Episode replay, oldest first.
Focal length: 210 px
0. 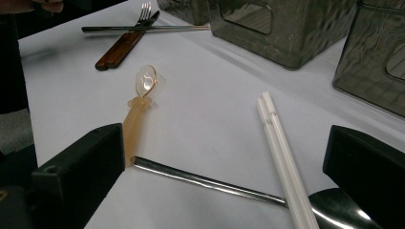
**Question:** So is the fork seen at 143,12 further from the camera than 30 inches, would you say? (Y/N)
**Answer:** N

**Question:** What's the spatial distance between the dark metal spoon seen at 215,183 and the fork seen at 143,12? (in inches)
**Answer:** 16.2 inches

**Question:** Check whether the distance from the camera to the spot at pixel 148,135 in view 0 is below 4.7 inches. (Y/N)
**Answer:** N

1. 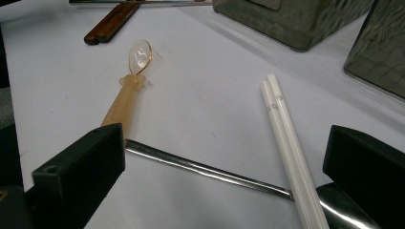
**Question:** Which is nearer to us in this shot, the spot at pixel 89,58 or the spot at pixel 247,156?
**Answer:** the spot at pixel 247,156

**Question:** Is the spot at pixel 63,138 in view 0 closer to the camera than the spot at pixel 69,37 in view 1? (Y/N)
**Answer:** Y

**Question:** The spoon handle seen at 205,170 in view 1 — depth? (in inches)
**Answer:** 5.6 inches

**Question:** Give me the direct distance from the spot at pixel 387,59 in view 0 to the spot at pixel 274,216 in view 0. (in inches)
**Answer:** 5.5 inches

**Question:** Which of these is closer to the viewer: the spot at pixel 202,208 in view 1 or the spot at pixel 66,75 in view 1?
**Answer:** the spot at pixel 202,208 in view 1

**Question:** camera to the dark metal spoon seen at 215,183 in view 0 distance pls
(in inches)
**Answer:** 6.0 inches

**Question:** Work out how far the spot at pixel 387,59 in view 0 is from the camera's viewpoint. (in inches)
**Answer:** 6.0 inches

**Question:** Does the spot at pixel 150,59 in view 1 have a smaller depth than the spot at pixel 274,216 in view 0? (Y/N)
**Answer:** N

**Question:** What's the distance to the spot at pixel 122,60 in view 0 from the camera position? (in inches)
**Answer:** 12.2 inches

